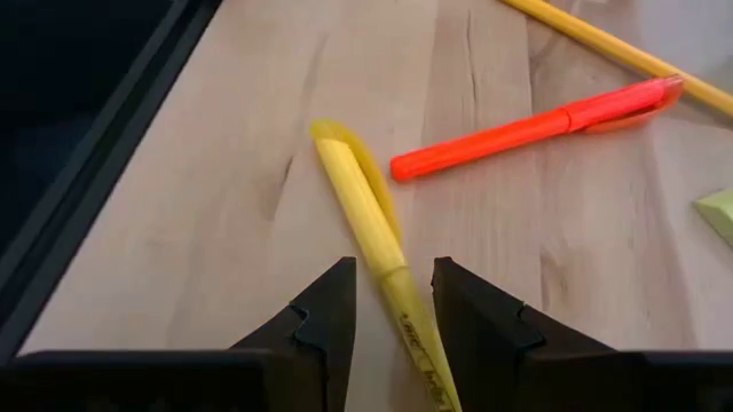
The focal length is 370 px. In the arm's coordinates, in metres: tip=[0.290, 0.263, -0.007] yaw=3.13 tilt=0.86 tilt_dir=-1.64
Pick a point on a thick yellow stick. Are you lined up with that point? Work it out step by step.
Thick yellow stick: at (357, 200)
Going straight down, the gripper lands at: (400, 274)
Gap right in the picture ~ -0.013 m
Gap up in the picture ~ 0.023 m
Picture right, in the arm's axes = (cos(yaw), sin(yaw)) = (cos(3.13), sin(3.13)) = (-1.000, 0.012)
Picture up, in the arm's axes = (-sin(yaw), cos(yaw)) = (-0.012, -1.000)
Move = gap right * picture right + gap up * picture up = -0.013 * (-1.000, 0.012) + 0.023 * (-0.012, -1.000) = (0.013, -0.023) m
New position = tip + move = (0.290, 0.263) + (0.013, -0.023) = (0.303, 0.240) m
Length of the move = sqrt(0.013**2 + (-0.023)**2) = 0.026 m
Lined up (within 0.02 m)? 0.026 >= 0.02, so no
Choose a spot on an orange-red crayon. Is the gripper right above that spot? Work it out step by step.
Orange-red crayon: at (527, 124)
Going straight down, the gripper lands at: (400, 274)
Gap right in the picture ~ 0.053 m
Gap up in the picture ~ 0.062 m
Picture right, in the arm's axes = (cos(yaw), sin(yaw)) = (cos(3.13), sin(3.13)) = (-1.000, 0.012)
Picture up, in the arm's axes = (-sin(yaw), cos(yaw)) = (-0.012, -1.000)
Move = gap right * picture right + gap up * picture up = 0.053 * (-1.000, 0.012) + 0.062 * (-0.012, -1.000) = (-0.054, -0.061) m
New position = tip + move = (0.290, 0.263) + (-0.054, -0.061) = (0.236, 0.202) m
Length of the move = sqrt((-0.054)**2 + (-0.061)**2) = 0.081 m
Lined up (within 0.02 m)? 0.081 >= 0.02, so no
